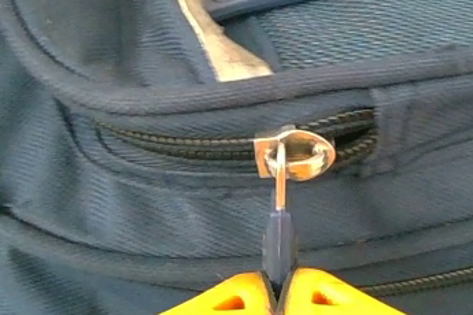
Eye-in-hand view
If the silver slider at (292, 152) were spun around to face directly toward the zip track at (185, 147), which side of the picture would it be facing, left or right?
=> left
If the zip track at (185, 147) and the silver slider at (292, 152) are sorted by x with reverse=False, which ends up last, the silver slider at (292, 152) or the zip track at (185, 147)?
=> the silver slider
